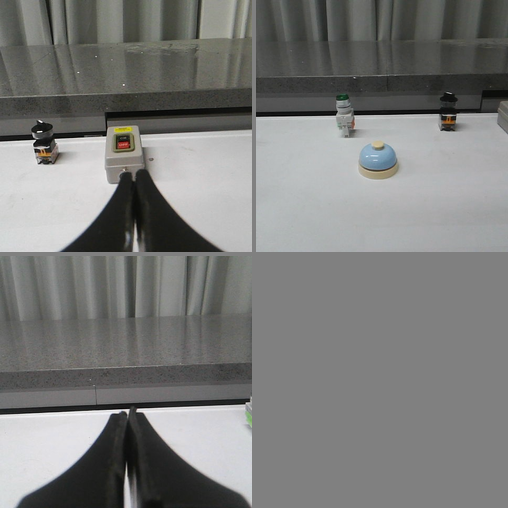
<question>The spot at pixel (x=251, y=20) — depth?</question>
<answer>around 101.9 cm</answer>
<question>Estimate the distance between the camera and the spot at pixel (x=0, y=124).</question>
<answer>around 52.8 cm</answer>
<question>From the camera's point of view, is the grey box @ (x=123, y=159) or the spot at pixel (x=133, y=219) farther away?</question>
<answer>the grey box @ (x=123, y=159)</answer>
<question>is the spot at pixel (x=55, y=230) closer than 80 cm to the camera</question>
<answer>yes</answer>
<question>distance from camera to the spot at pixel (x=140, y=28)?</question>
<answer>around 106.9 cm</answer>
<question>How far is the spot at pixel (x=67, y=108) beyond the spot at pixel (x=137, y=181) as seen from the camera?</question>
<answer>around 40.0 cm</answer>
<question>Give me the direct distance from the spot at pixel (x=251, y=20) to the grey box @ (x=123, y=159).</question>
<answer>around 94.2 cm</answer>
